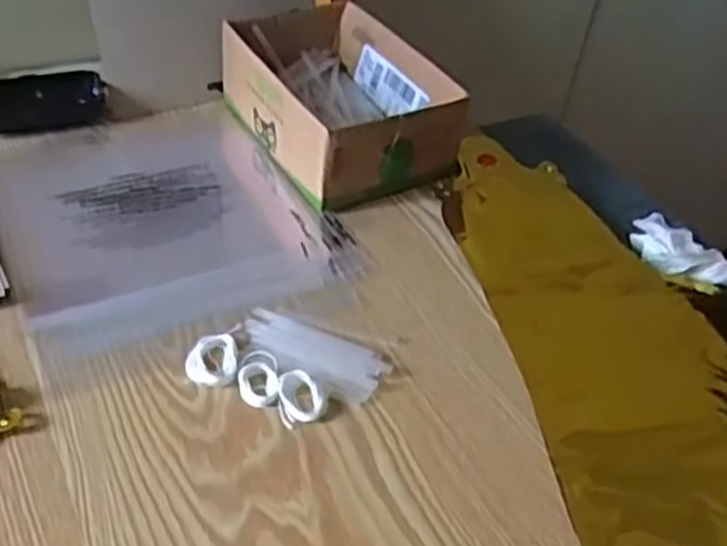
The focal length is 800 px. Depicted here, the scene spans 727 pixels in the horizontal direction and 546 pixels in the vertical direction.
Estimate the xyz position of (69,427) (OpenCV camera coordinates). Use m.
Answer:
(-0.161, 0.084, 0.434)

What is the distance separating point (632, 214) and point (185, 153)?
14.84 inches

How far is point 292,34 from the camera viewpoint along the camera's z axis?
2.314 feet

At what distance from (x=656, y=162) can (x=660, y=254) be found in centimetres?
52.6

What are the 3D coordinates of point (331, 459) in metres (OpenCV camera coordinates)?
(-0.017, 0.101, 0.434)

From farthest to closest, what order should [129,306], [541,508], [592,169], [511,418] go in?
[592,169], [129,306], [511,418], [541,508]

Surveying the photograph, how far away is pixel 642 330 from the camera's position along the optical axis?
0.54 metres

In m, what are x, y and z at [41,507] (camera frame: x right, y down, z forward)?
(-0.162, 0.118, 0.397)

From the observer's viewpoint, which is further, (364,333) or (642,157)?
(642,157)

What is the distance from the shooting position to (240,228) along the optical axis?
0.58 m

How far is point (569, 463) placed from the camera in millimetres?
441

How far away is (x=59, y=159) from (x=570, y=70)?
69.5 centimetres

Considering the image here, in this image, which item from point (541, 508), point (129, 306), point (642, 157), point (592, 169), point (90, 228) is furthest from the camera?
point (642, 157)

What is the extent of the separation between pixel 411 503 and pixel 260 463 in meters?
0.08

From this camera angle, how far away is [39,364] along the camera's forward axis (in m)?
0.47

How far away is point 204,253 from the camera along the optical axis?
56.1cm

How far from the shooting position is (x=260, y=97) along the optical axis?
634 mm

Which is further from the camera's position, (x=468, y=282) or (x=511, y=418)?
(x=468, y=282)

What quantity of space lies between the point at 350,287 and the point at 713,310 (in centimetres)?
26.1

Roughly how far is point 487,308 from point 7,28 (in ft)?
1.72

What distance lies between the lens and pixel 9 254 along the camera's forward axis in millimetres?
532

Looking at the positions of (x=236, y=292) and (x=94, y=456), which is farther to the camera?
(x=236, y=292)

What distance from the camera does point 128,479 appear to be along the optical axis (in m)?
0.41
